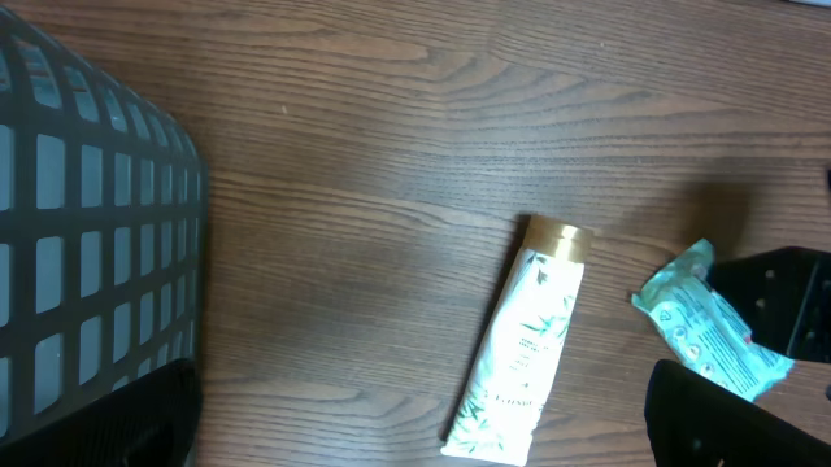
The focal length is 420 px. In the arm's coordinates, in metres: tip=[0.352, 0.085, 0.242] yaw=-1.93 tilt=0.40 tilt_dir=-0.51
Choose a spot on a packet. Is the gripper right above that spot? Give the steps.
Packet: pixel (703, 328)
Going straight down, the gripper lands at: (396, 259)
Offset right in the picture: about 0.232 m
Offset up in the picture: about -0.049 m
Picture right, in the arm's axes = (cos(yaw), sin(yaw)) = (cos(-1.93), sin(-1.93)) = (-0.352, -0.936)
Picture up, in the arm's axes = (-sin(yaw), cos(yaw)) = (0.936, -0.352)
Move = offset right * picture right + offset up * picture up = 0.232 * (-0.352, -0.936) + (-0.049) * (0.936, -0.352) = (-0.128, -0.200) m
Target = tip + move = (0.352, 0.085) + (-0.128, -0.200) = (0.224, -0.115) m
Distance to move = sqrt((-0.128)^2 + (-0.200)^2) = 0.237 m
Lined up (within 0.02 m)? 0.237 >= 0.02, so no
